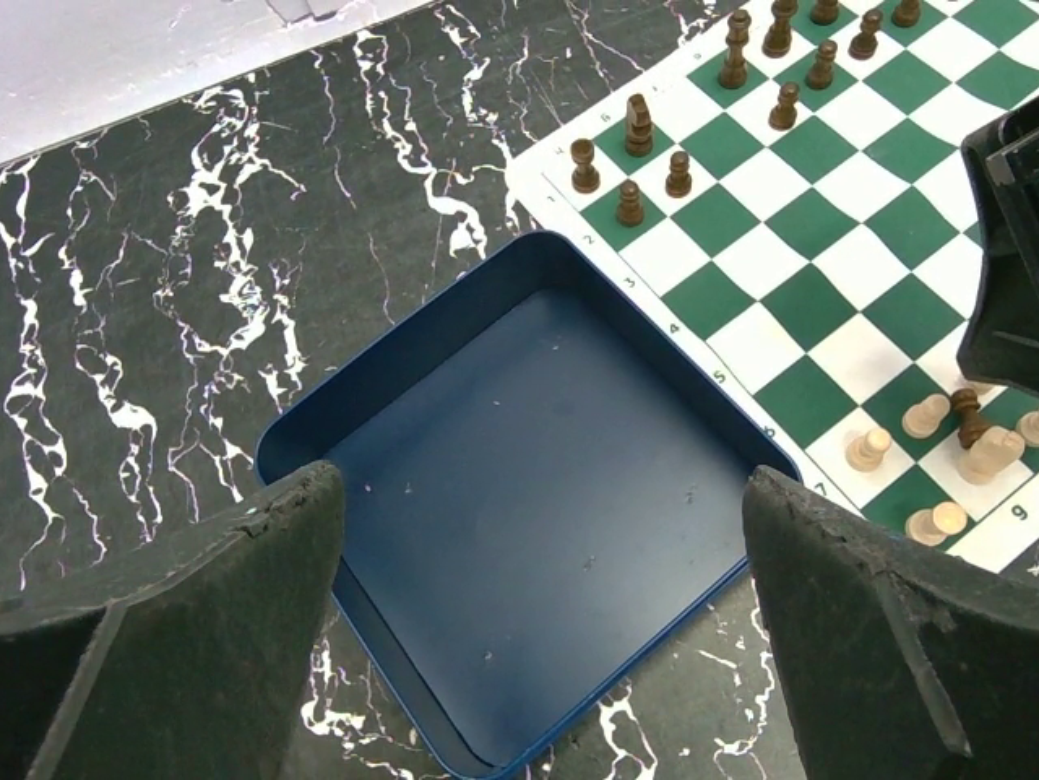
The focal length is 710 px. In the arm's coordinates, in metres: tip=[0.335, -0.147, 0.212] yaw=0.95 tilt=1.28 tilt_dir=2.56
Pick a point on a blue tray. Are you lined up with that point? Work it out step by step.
Blue tray: pixel (543, 450)
Where the gripper would land if it went straight down: (596, 596)
Error right in the image ≈ -0.025 m
Error up in the image ≈ 0.072 m
Image right, in the arm's axes = (cos(yaw), sin(yaw)) = (cos(0.95), sin(0.95)) = (0.582, 0.813)
Image up, in the arm's axes = (-sin(yaw), cos(yaw)) = (-0.813, 0.582)
Move = error right × image right + error up × image up = -0.025 × (0.582, 0.813) + 0.072 × (-0.813, 0.582) = (-0.073, 0.022) m
New position = tip + move = (0.335, -0.147) + (-0.073, 0.022) = (0.262, -0.125) m
Length of the move = √((-0.073)² + 0.022²) = 0.076 m
Lined up (within 0.02 m)? 0.076 ≥ 0.02, so no
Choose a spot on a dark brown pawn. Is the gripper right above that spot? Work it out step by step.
Dark brown pawn: pixel (864, 41)
Where the gripper would land if it went straight down: (596, 596)
Error right in the image ≈ 0.170 m
Error up in the image ≈ 0.314 m
Image right, in the arm's axes = (cos(yaw), sin(yaw)) = (cos(0.95), sin(0.95)) = (0.582, 0.813)
Image up, in the arm's axes = (-sin(yaw), cos(yaw)) = (-0.813, 0.582)
Move = error right × image right + error up × image up = 0.170 × (0.582, 0.813) + 0.314 × (-0.813, 0.582) = (-0.156, 0.321) m
New position = tip + move = (0.335, -0.147) + (-0.156, 0.321) = (0.179, 0.174) m
Length of the move = √((-0.156)² + 0.321²) = 0.357 m
Lined up (within 0.02 m)? 0.357 ≥ 0.02, so no
